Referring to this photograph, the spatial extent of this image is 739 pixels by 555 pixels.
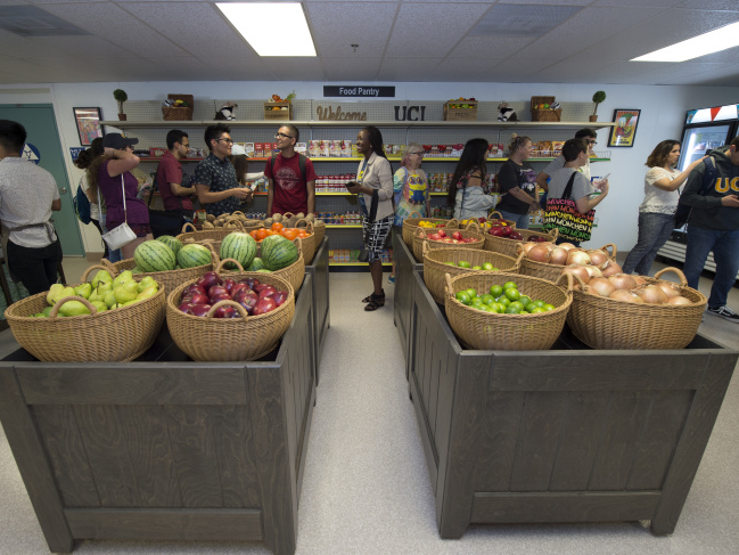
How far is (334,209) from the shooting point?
579cm

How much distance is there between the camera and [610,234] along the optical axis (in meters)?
6.29

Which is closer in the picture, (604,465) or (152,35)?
(604,465)

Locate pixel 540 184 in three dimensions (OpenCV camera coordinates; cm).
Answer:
(202, -110, 428)

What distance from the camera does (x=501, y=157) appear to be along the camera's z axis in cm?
531

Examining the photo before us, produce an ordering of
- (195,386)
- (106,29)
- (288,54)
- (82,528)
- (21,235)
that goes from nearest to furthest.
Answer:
(195,386), (82,528), (21,235), (106,29), (288,54)

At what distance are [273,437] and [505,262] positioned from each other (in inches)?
62.2

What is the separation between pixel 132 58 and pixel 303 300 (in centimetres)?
432

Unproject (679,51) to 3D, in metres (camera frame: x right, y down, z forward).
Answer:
(3.52, -2.56, 4.10)

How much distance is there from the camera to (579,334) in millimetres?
1597

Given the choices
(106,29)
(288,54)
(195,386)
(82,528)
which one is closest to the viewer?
(195,386)

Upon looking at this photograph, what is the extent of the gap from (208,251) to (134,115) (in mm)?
4856

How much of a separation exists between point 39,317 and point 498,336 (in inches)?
61.6

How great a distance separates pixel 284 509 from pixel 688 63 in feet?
20.9

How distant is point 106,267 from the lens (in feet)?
5.52

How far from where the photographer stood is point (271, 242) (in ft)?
6.67

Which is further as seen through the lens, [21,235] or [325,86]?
[325,86]

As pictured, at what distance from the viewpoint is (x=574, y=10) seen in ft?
9.87

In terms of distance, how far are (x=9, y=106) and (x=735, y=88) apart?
37.8 ft

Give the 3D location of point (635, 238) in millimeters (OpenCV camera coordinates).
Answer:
(4606, -668, 6248)

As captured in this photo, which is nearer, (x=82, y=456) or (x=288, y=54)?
(x=82, y=456)

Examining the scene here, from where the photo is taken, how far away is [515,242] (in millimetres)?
2412

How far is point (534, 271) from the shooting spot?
6.45ft
